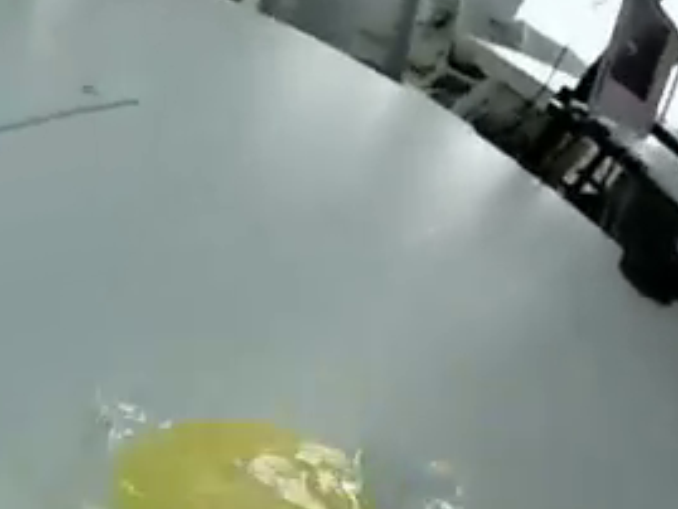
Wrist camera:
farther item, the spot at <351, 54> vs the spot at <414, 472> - the spot at <351, 54>
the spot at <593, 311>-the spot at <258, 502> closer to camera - the spot at <258, 502>
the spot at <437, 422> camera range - 261 millimetres
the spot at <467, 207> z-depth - 496 millimetres
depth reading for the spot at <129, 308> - 245 millimetres
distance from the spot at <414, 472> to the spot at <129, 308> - 158 millimetres
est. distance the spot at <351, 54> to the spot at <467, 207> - 963 millimetres
